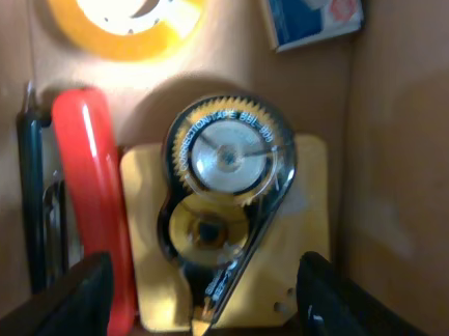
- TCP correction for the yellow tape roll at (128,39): left by 0.026 m; up by 0.054 m
